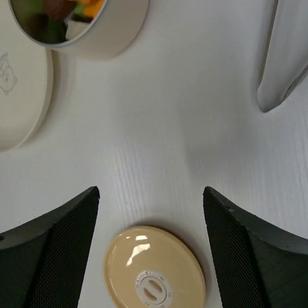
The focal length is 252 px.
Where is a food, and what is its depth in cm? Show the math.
Pixel: (60, 10)
Opposite edges: (43, 10), (72, 10)
Apparent size = 72 - 43 = 29 px
True size ≈ 2.7 cm
Distance = focal length · true size / apparent size = 252 · 2.7 / 29 = 23.5 cm
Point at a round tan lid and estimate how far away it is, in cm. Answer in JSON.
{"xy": [154, 277], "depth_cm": 26.3}
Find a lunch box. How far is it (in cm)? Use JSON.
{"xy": [117, 34], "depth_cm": 22.4}
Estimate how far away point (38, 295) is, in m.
0.072
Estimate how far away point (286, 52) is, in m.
0.196
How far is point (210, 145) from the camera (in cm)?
22.9
